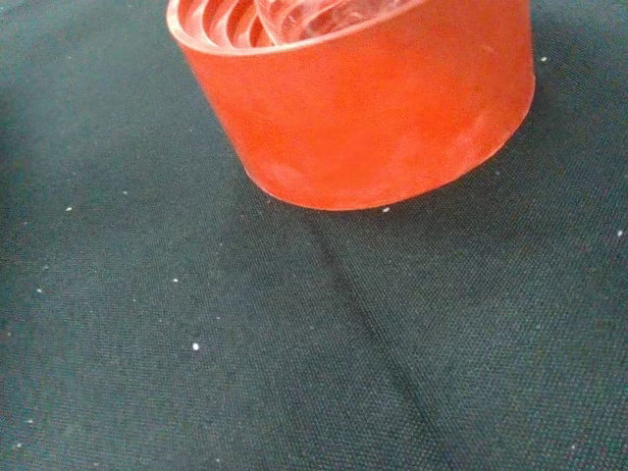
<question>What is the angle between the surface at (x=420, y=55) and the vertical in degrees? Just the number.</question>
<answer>1</answer>
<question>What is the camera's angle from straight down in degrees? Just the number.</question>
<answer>47</answer>
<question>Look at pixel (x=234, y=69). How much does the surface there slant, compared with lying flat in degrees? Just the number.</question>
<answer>88</answer>
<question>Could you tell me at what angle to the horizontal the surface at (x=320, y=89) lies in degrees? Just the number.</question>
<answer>90</answer>
